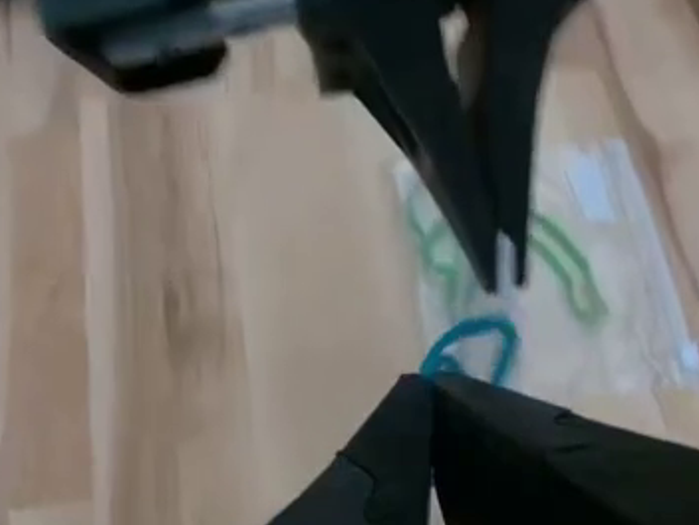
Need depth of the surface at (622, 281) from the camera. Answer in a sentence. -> Along the camera's viewing axis, the surface at (622, 281) is 0.377 m out.
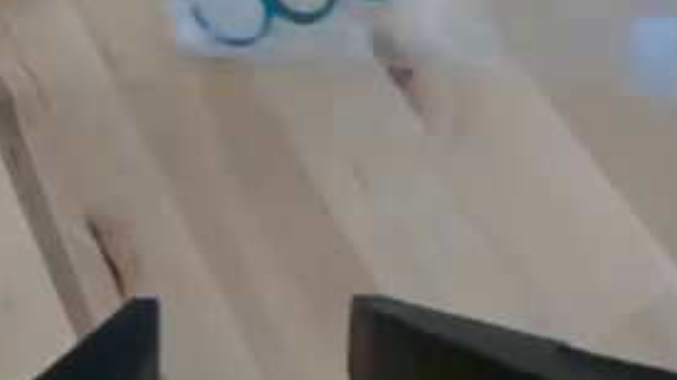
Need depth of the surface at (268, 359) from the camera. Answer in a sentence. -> Along the camera's viewing axis, the surface at (268, 359) is 0.228 m out.
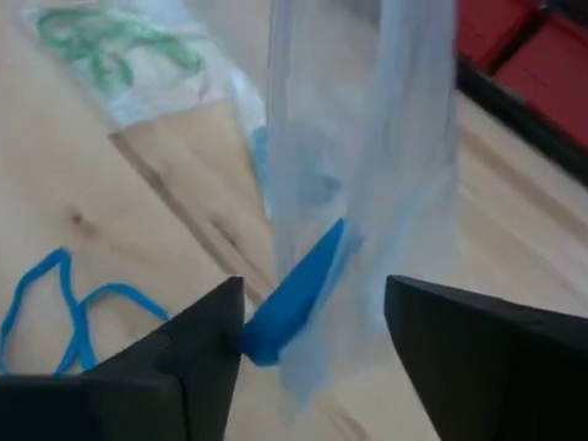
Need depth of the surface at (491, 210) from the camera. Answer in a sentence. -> Along the camera's viewing axis, the surface at (491, 210) is 0.350 m out.
